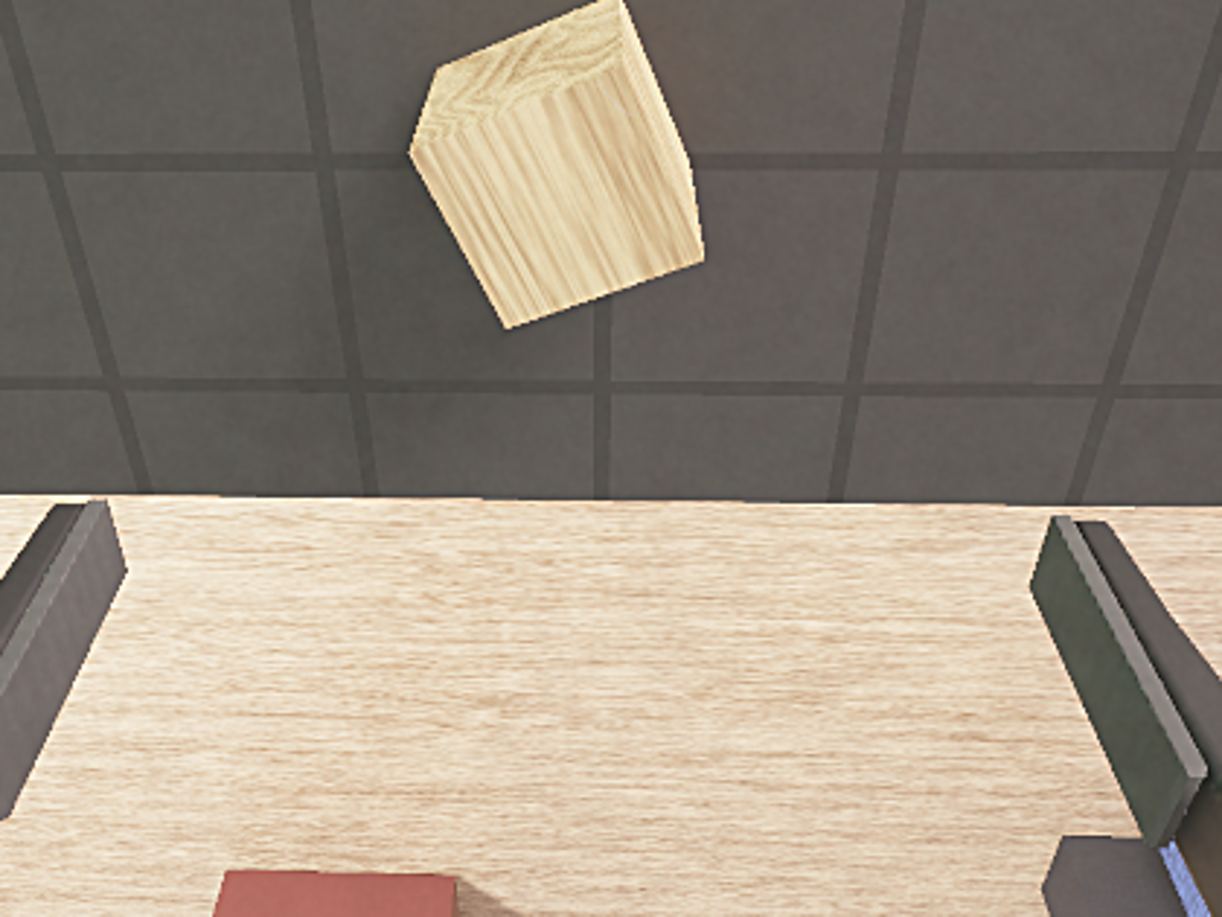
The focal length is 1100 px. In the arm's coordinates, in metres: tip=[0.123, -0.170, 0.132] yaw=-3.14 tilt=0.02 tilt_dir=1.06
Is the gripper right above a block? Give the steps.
Block: at (560, 164)
Where the gripper would land: (582, 247)
Offset right in the image ≈ -0.003 m
Offset up in the image ≈ 0.013 m
Image right, in the arm's axes = (cos(yaw), sin(yaw)) = (cos(-3.14), sin(-3.14)) = (-1.000, -0.002)
Image up, in the arm's axes = (-sin(yaw), cos(yaw)) = (0.002, -1.000)
Move = offset right × image right + offset up × image up = -0.003 × (-1.000, -0.002) + 0.013 × (0.002, -1.000) = (0.003, -0.013) m
New position = tip + move = (0.123, -0.170) + (0.003, -0.013) = (0.126, -0.183) m
Distance to move = √(0.003² + (-0.013)²) = 0.013 m
Lined up (within 0.02 m)? 0.013 < 0.02, so yes
